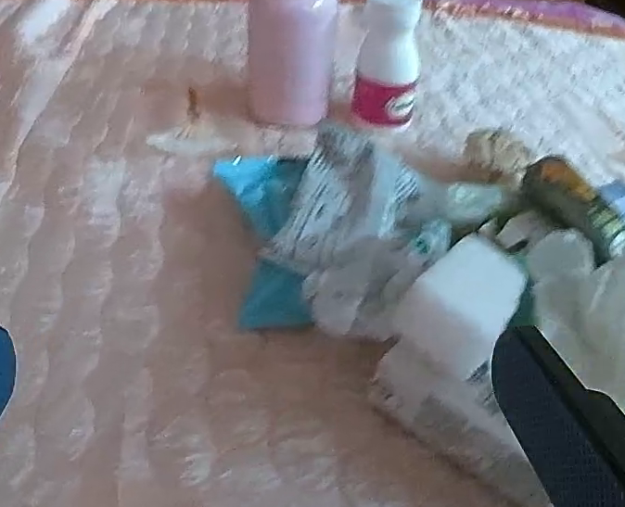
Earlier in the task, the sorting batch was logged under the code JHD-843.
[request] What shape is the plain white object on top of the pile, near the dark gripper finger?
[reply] Boxy, with rounded corners.
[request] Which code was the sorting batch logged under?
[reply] The sorting batch was logged under the code JHD-843.
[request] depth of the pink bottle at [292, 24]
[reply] 37.1cm
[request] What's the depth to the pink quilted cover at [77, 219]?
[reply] 34.0cm
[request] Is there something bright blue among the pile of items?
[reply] Yes, a shiny blue packet.
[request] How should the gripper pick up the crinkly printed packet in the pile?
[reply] Pinch it gently and lift slowly.
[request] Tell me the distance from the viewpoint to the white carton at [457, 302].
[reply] 21.5cm
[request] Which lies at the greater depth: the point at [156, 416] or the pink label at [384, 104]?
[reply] the pink label at [384, 104]
